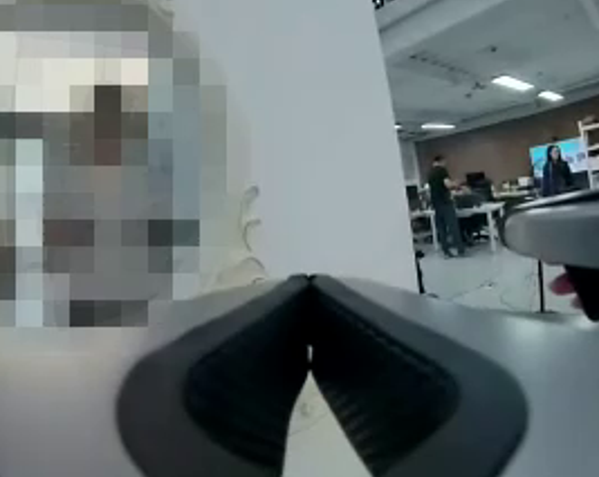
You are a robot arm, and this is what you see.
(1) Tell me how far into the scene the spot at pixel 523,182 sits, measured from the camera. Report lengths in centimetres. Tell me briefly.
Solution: Along the camera's viewing axis, the spot at pixel 523,182 is 503.4 cm out.
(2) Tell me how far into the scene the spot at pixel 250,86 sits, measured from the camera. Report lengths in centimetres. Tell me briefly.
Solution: Along the camera's viewing axis, the spot at pixel 250,86 is 59.0 cm out.
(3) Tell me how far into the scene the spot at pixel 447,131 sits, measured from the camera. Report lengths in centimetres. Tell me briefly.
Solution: Along the camera's viewing axis, the spot at pixel 447,131 is 521.7 cm out.
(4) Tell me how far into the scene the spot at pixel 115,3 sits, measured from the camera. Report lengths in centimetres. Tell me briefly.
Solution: Along the camera's viewing axis, the spot at pixel 115,3 is 42.5 cm out.
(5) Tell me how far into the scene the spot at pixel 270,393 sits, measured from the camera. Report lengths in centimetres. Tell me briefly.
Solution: Along the camera's viewing axis, the spot at pixel 270,393 is 10.3 cm out.
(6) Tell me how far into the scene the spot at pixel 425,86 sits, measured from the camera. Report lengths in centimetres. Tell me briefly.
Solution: Along the camera's viewing axis, the spot at pixel 425,86 is 379.8 cm out.
